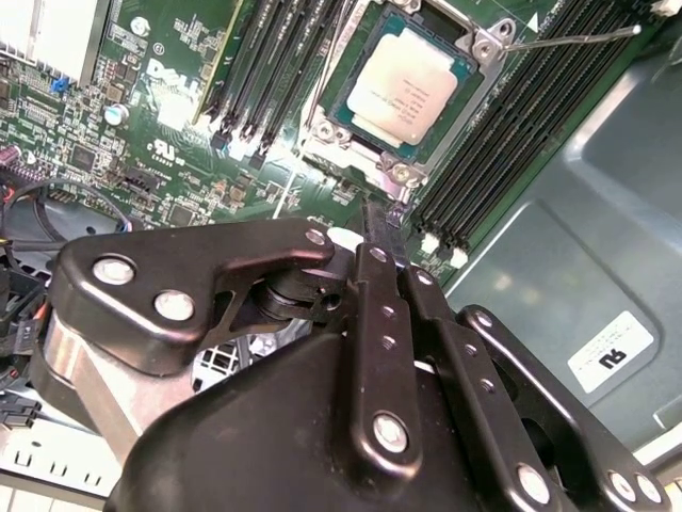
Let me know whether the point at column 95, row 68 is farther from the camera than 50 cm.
No
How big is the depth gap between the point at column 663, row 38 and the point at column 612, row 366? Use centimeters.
4.6 cm
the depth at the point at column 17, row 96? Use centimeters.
21.0 cm
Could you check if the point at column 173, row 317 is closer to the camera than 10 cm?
Yes
